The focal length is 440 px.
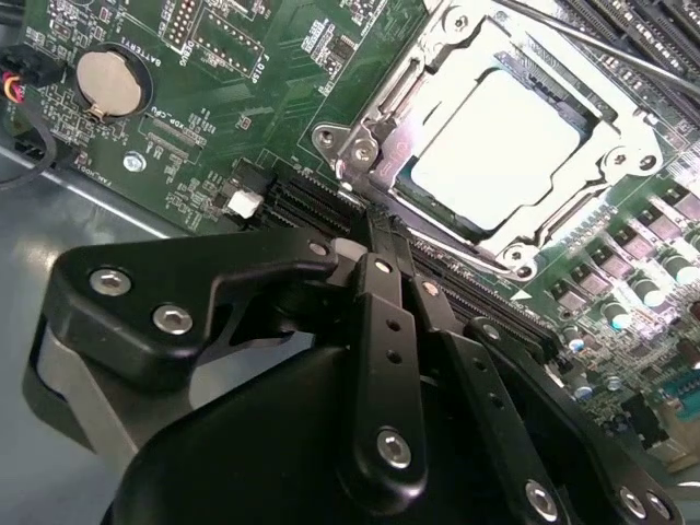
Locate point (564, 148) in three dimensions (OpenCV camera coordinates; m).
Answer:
(0.069, -0.036, 0.137)

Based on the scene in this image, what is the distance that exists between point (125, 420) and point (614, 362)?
0.681ft

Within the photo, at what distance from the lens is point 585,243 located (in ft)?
0.54

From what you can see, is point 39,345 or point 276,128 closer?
point 39,345

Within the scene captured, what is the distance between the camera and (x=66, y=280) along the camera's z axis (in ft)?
0.22

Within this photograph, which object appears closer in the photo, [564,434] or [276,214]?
[564,434]

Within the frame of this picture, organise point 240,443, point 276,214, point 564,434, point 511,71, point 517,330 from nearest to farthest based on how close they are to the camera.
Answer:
point 240,443 < point 564,434 < point 511,71 < point 276,214 < point 517,330

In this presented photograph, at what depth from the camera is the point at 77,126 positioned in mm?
149

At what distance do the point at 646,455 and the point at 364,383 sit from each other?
0.20 m

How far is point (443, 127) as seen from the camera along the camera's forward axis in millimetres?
135

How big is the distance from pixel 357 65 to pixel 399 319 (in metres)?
0.08

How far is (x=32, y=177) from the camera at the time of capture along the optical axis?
0.437 ft

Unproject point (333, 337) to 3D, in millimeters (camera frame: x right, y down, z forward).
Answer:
(-4, 18, 104)

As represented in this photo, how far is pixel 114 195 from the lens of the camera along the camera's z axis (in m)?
0.16

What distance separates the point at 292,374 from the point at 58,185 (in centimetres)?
12.8

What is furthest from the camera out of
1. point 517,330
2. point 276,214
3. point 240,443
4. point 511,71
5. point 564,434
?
point 517,330

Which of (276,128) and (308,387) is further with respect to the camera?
(276,128)

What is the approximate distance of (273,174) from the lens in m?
0.14

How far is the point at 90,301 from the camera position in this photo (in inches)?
2.58

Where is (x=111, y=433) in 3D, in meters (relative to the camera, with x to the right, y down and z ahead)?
(-0.035, 0.026, 0.064)

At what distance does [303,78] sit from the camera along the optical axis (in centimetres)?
13.7

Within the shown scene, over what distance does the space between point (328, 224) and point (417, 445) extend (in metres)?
0.11

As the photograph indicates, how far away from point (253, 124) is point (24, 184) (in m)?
0.08
